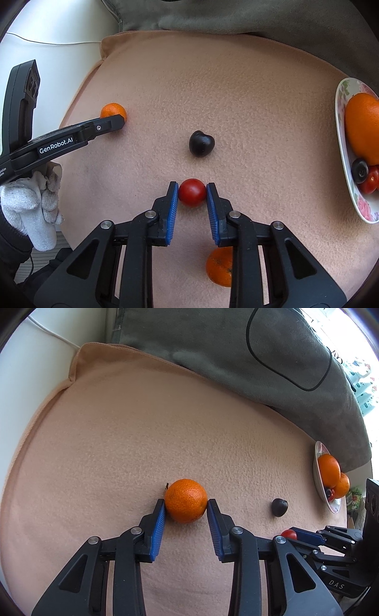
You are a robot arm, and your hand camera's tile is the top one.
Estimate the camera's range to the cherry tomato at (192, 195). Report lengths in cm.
11.0 centimetres

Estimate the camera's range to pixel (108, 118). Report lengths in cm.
14.8 centimetres

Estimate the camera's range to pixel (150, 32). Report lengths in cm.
21.9 centimetres

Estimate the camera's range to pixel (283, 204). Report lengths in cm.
10.5 centimetres

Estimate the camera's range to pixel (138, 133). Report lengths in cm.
16.9 centimetres

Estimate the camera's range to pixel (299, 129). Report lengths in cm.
11.8 centimetres

